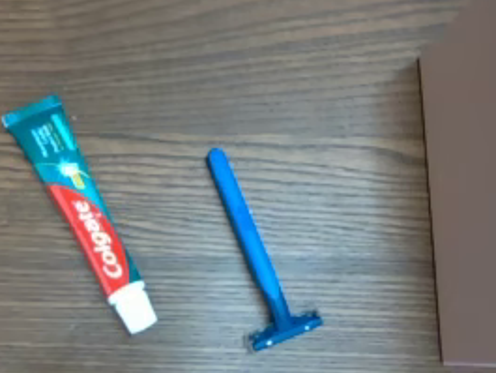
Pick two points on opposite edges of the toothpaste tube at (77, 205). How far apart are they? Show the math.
Actual span ≈ 14.2 cm
Endpoints: (28, 107), (140, 330)
Span in the image = sqrt((140 - 28)^2 + (330 - 107)^2) = 250 px
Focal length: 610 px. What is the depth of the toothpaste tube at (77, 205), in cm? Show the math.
Distance = focal length * actual span / span in the image = 610 * 14.2 / 250 = 34.6 cm
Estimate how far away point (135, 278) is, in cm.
31.9
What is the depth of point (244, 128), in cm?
36.1
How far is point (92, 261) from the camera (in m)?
0.320
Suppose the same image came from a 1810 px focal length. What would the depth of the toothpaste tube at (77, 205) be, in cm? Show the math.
Distance = focal length * actual span / span in the image = 1810 * 14.2 / 250 = 102.8 cm
